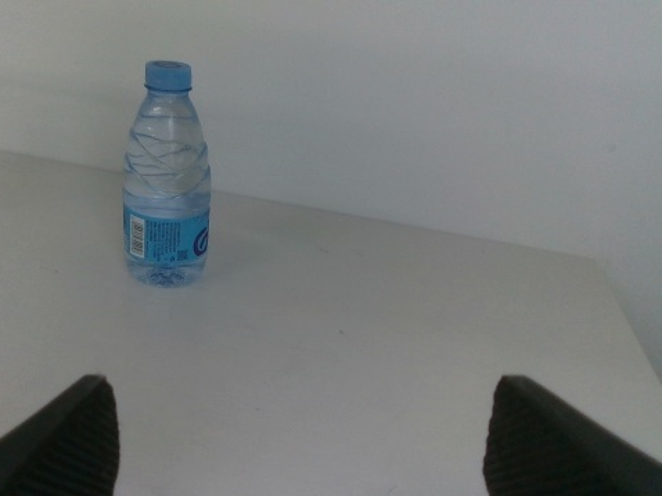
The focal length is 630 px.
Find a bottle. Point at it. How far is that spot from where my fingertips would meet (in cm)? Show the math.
Where the fingertips would meet: pixel (310, 416), depth ~ 11.9 cm
Bottle: pixel (165, 165), depth ~ 43.6 cm
Ahead = object depth - fingertip depth = 43.6 - 11.9 = 31.7 cm
Right of the fingertips ~ -8.3 cm
Down from the fingertips ~ -9.0 cm
Straight-line distance = sqrt(ahead**2 + right**2 + down**2) = sqrt(31.7**2 + (-8.3)**2 + (-9.0)**2) = 34.0 cm
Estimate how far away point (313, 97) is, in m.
0.610
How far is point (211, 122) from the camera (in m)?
0.644
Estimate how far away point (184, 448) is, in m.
0.341
